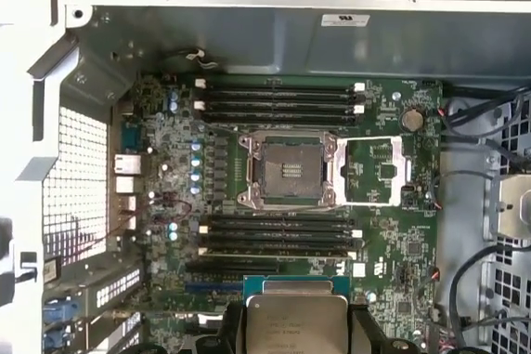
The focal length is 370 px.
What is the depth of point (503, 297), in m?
0.35
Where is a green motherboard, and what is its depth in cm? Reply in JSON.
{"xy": [282, 175], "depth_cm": 35.5}
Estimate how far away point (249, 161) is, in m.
0.35
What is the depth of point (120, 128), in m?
0.34
